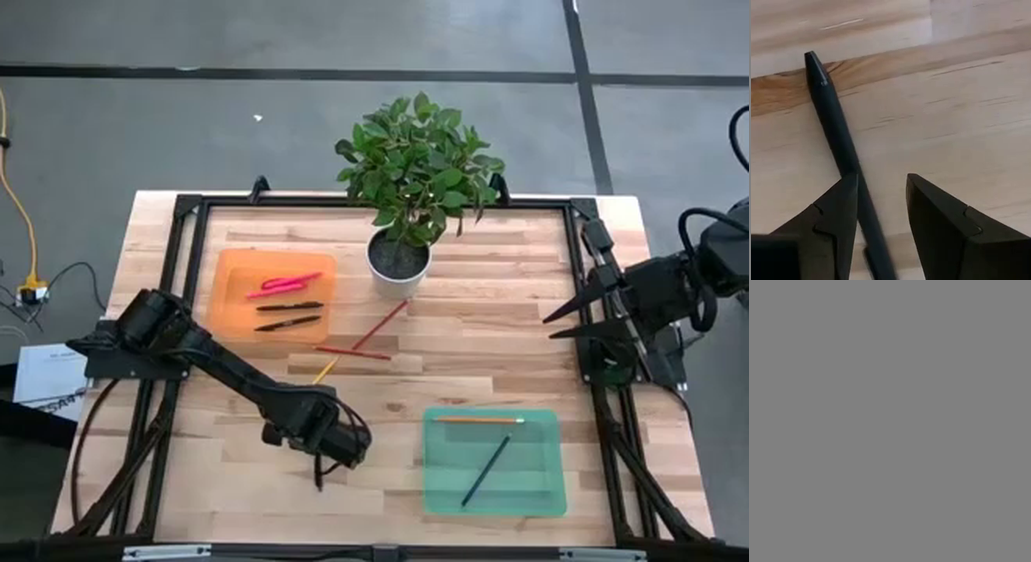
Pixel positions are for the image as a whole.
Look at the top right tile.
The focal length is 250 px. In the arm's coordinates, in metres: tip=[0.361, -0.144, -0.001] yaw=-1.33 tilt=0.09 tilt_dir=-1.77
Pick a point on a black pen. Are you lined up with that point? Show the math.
Black pen: at (831, 102)
Going straight down, the gripper lands at: (882, 174)
Gap right in the image ≈ -0.022 m
Gap up in the image ≈ 0.035 m
Image right, in the arm's axes = (cos(yaw), sin(yaw)) = (cos(-1.33), sin(-1.33)) = (0.238, -0.971)
Image up, in the arm's axes = (-sin(yaw), cos(yaw)) = (0.971, 0.238)
Move = gap right · image right + gap up · image up = -0.022 · (0.238, -0.971) + 0.035 · (0.971, 0.238) = (0.029, 0.030) m
New position = tip + move = (0.361, -0.144) + (0.029, 0.030) = (0.390, -0.114) m
Length of the move = √(0.029² + 0.030²) = 0.042 m
Lined up (within 0.02 m)? 0.042 ≥ 0.02, so no
